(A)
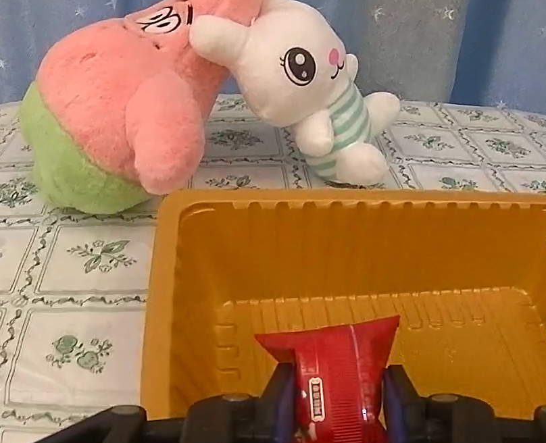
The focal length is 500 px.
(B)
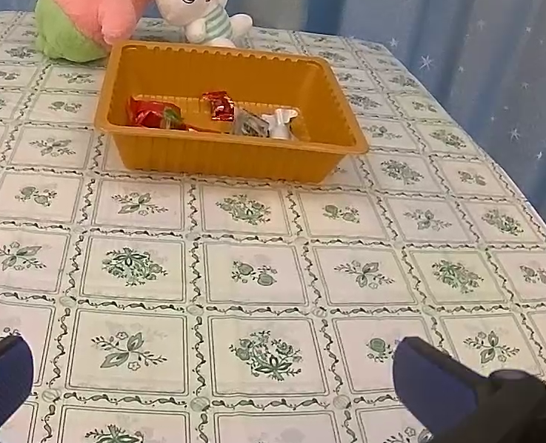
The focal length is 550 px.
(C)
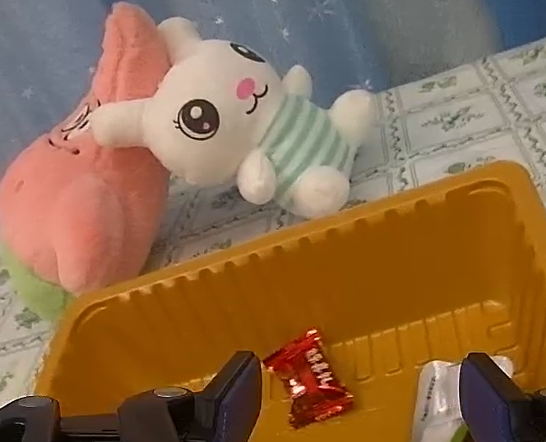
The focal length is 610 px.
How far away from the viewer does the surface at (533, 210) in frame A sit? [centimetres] 30.1
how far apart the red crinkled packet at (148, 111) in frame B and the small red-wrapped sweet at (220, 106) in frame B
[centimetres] 10.0
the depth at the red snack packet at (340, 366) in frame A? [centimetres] 14.0
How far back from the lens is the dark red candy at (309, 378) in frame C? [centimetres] 30.0
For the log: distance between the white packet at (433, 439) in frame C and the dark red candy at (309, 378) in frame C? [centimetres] 8.2
